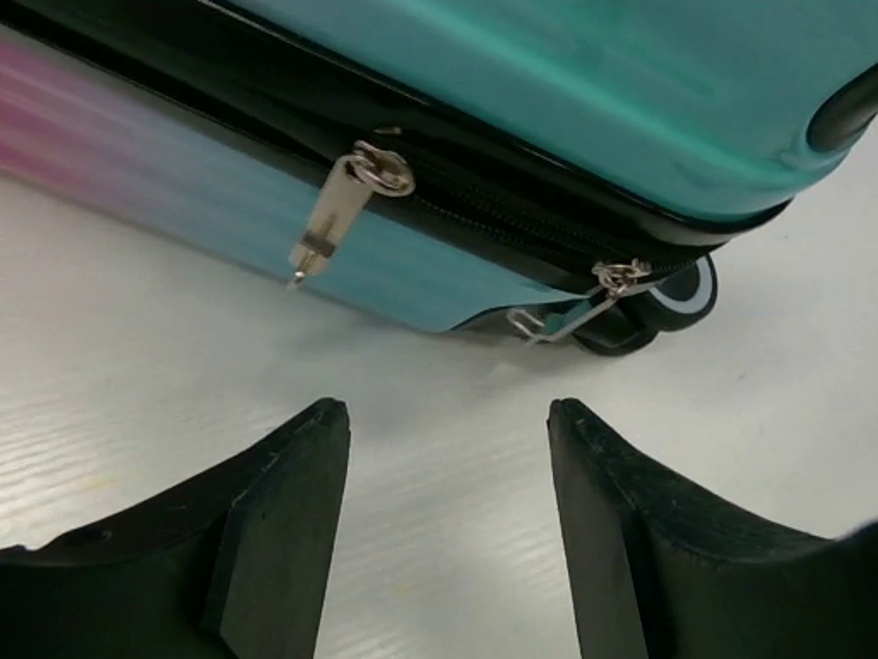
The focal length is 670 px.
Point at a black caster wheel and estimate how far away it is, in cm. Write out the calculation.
Pixel: (682, 300)
Edges: (585, 348), (716, 281)
Span in pixels = sqrt((716 - 585)^2 + (348 - 281)^2) = 147 px
Actual span ≈ 6.3 cm
Distance from the camera = focal length * actual span / span in pixels = 670 * 6.3 / 147 = 28.7 cm
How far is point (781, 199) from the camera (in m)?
0.149
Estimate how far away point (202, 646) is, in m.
0.074
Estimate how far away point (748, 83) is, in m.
0.122
